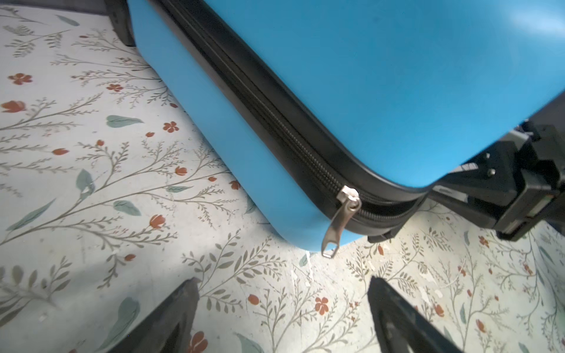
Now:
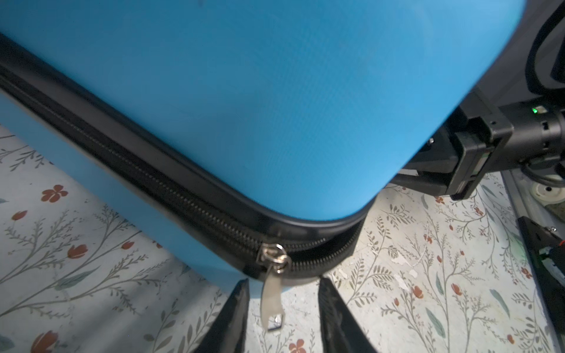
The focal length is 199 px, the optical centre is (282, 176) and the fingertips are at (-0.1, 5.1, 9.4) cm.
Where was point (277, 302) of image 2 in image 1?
[336, 239]
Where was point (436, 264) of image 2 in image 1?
[465, 296]
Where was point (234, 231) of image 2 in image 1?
[324, 170]
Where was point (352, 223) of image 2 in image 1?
[411, 196]
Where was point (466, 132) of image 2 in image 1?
[533, 171]
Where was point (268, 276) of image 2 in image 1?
[341, 211]
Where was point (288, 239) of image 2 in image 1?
[363, 190]
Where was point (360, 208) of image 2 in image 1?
[422, 186]
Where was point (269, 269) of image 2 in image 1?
[344, 205]
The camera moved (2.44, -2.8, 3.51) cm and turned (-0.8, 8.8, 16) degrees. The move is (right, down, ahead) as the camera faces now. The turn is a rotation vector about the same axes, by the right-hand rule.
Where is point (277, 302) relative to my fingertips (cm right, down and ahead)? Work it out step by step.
Same point in image 1: (336, 239)
Lens distortion: small
Corrected for the turn = (336, 239) rotated by (0.8, -8.8, -16) degrees = (319, 221)
Shift in y = 221 - 302 = -81 px
Pixels from centre = 221 - 176 = 45 px
Depth = (focal length · move down - pixels from centre · move ahead) / shift = (199 · (-2.8) - 45 · 3.51) / (-81) = (-557.2 - 157.95) / (-81) = -715.15 / (-81) = 8.8 cm
Right of the camera ≈ -0.2 cm
Down from the camera ≈ 5.2 cm
Offset = (right, down, depth) - fingertips = (-0.2, 5.2, 8.8) - (-0.1, 5.1, 9.4) = (-0.1, 0.1, -0.6) cm
Would the fingertips close on that exact spot? yes
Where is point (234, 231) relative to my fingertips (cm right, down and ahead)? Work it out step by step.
Same point in image 1: (324, 170)
Lens distortion: small
Corrected for the turn = (324, 170) rotated by (0.8, -8.8, -16) degrees = (290, 160)
Shift in y = 160 - 231 = -71 px
Pixels from centre = 160 - 176 = -16 px
Depth = (focal length · move down - pixels from centre · move ahead) / shift = (199 · (-2.8) - (-16) · 3.51) / (-71) = (-557.2 - (-56.16)) / (-71) = -501.04 / (-71) = 7.1 cm
Right of the camera ≈ -1.7 cm
Down from the camera ≈ 1.8 cm
Offset = (right, down, depth) - fingertips = (-1.7, 1.8, 7.1) - (-0.1, 5.1, 9.4) = (-1.6, -3.3, -2.3) cm
Would the fingertips close on that exact spot? no
